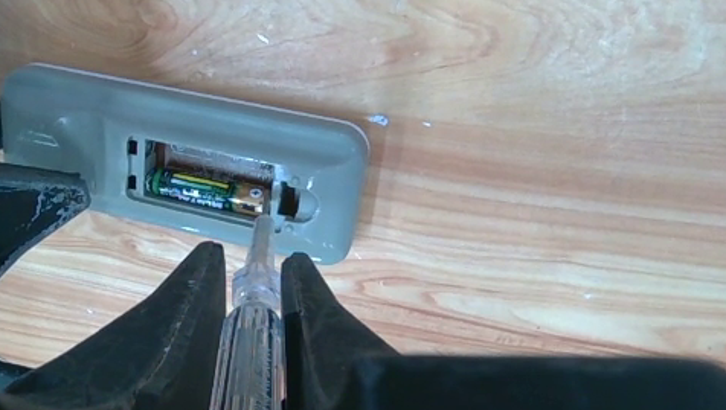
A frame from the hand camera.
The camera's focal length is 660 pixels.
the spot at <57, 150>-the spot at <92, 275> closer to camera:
the spot at <57, 150>
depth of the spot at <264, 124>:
21 centimeters
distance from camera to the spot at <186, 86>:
22 centimeters
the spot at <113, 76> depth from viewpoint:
21 centimeters
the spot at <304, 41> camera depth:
21 centimeters
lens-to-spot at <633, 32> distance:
20 centimeters
